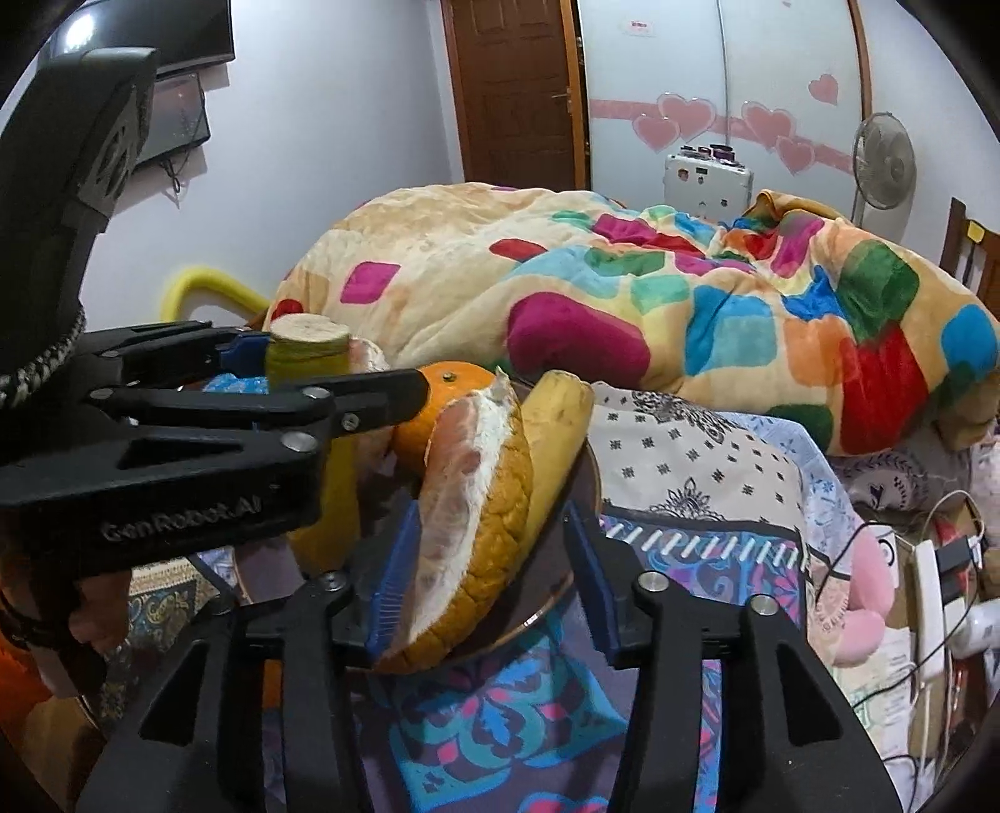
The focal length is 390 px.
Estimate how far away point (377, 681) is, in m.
0.129
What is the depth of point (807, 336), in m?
0.338
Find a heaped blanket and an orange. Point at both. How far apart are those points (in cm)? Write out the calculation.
Heaped blanket: at (793, 314), depth ~ 37.2 cm
Orange: at (453, 379), depth ~ 18.8 cm
Offset across the image ~ 42.6 cm
Depth offset = 37.2 - 18.8 = 18.4 cm
Distance = sqrt(offset across the image**2 + depth offset**2) = sqrt(42.6**2 + 18.4**2) = 46.4 cm
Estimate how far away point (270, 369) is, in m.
0.125
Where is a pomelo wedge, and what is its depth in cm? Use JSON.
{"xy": [477, 481], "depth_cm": 11.6}
